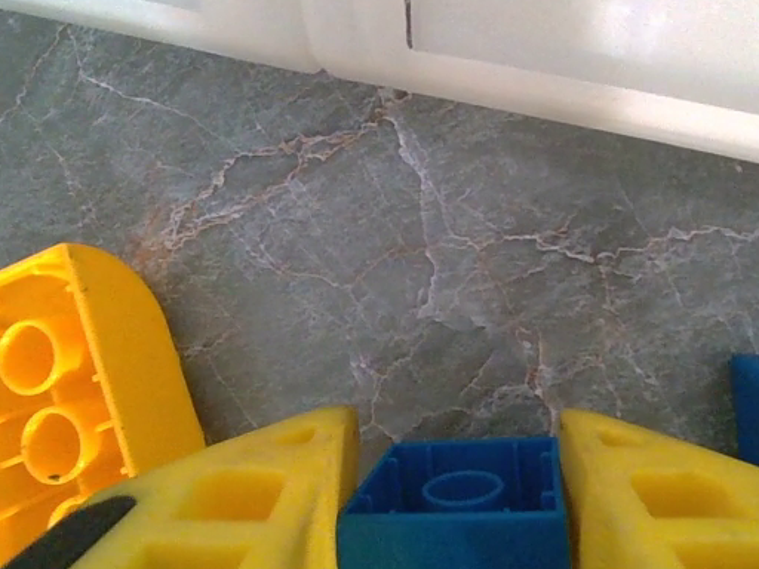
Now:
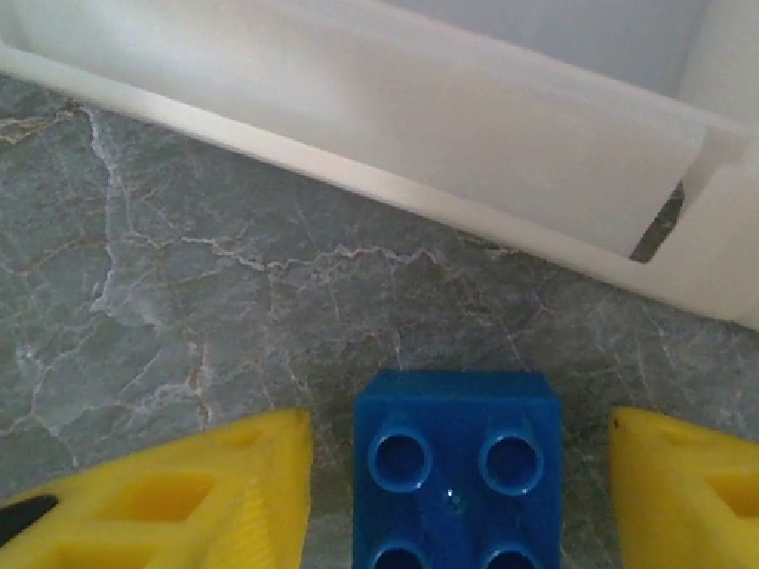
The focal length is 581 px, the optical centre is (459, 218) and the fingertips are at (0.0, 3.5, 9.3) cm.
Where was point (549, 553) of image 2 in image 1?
out of view
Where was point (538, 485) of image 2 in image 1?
out of view
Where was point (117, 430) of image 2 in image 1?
[460, 435]
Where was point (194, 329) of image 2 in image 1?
[527, 328]
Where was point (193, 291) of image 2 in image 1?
[521, 289]
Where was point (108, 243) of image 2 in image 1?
[428, 249]
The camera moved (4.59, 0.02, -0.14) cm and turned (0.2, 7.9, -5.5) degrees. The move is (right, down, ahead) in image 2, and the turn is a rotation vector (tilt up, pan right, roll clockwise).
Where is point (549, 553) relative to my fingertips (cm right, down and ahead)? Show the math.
In image 1: out of view, so can't triangulate
Estimated depth: about 8.5 cm
Right of the camera = (x - centre x) * depth / focal length = (549 - 459) * 8.5 / 581 = 1.3 cm
Down from the camera = (y - centre y) * depth / focal length = (553 - 218) * 8.5 / 581 = 4.9 cm
From the fingertips = (right, down, depth) - fingertips = (1.3, 4.9, 8.5) - (0.0, 3.5, 9.3) = (1.3, 1.4, -0.8) cm
Between the fingers? yes
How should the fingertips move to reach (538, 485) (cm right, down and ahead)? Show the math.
In image 1: out of view, so can't triangulate
Estimated depth: about 8.6 cm
Right of the camera = (x - centre x) * depth / focal length = (538 - 459) * 8.6 / 581 = 1.2 cm
Down from the camera = (y - centre y) * depth / focal length = (485 - 218) * 8.6 / 581 = 4.0 cm
From the fingertips = (right, down, depth) - fingertips = (1.2, 4.0, 8.6) - (0.0, 3.5, 9.3) = (1.2, 0.5, -0.7) cm
Between the fingers? yes
